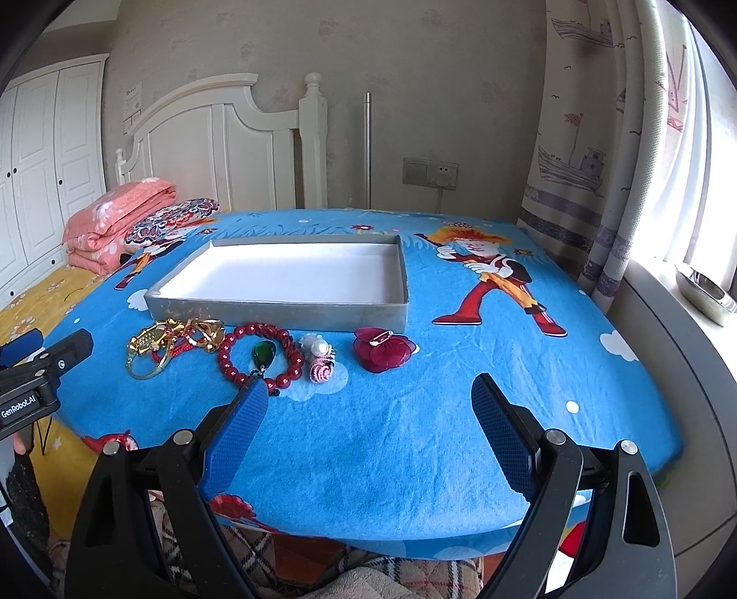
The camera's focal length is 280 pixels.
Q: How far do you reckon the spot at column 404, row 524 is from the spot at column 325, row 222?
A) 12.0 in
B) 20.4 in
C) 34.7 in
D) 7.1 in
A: B) 20.4 in
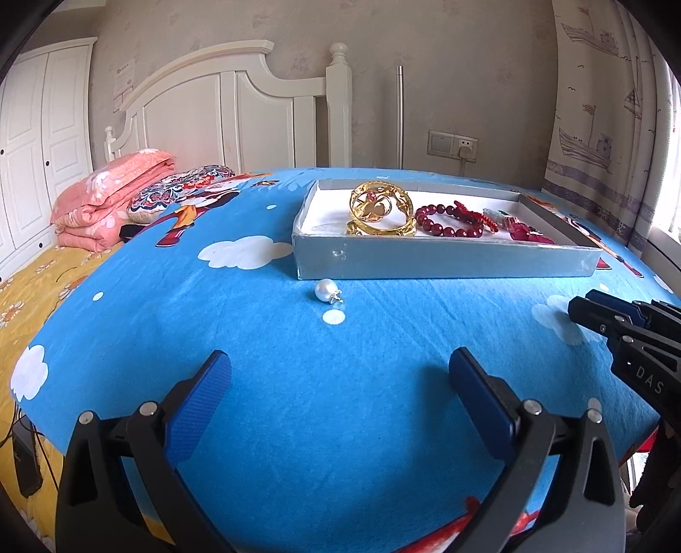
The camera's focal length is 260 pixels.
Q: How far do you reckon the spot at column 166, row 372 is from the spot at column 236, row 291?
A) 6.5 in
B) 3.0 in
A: B) 3.0 in
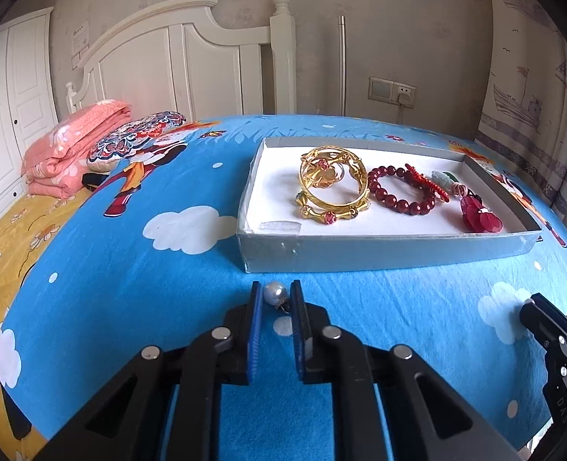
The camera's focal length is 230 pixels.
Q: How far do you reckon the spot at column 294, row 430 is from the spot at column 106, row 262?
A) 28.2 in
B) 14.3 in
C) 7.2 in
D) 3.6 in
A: C) 7.2 in
